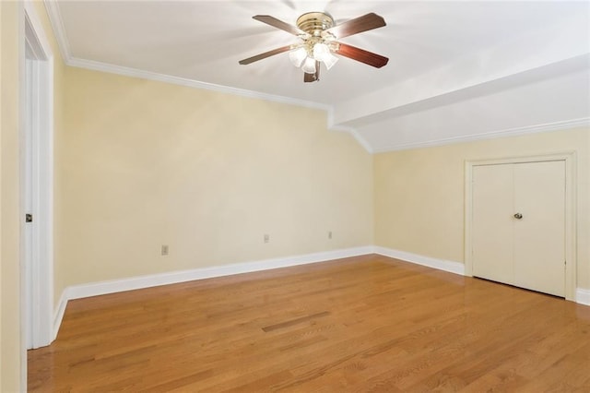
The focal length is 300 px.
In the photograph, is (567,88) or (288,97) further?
(288,97)

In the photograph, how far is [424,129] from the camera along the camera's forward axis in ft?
14.6

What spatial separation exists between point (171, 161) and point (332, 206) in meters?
2.67

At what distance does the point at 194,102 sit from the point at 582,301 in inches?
199

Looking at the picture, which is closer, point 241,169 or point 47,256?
point 47,256

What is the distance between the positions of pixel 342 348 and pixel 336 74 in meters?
2.89

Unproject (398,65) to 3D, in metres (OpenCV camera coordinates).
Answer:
(1.13, -1.42, 3.23)

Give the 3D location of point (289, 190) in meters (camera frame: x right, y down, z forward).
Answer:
(-0.09, -0.09, 4.65)

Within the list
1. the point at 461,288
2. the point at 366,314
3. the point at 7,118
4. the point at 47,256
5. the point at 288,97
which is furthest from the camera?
the point at 288,97

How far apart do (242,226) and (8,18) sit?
324 cm

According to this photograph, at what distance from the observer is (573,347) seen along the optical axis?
231cm

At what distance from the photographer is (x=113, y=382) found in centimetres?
188

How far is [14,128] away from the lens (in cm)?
132

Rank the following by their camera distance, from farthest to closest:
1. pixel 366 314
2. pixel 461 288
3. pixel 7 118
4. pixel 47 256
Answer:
1. pixel 461 288
2. pixel 366 314
3. pixel 47 256
4. pixel 7 118

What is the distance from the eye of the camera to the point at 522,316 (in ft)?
9.41

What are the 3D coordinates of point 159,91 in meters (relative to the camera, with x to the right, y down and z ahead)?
(-1.66, -1.29, 3.65)

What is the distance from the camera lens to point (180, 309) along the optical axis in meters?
2.99

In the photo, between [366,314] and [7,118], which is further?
[366,314]

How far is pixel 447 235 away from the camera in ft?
14.8

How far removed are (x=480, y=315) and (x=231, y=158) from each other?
3416 millimetres

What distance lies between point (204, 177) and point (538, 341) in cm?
381

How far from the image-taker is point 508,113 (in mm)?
3539

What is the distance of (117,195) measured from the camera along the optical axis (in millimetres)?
3439
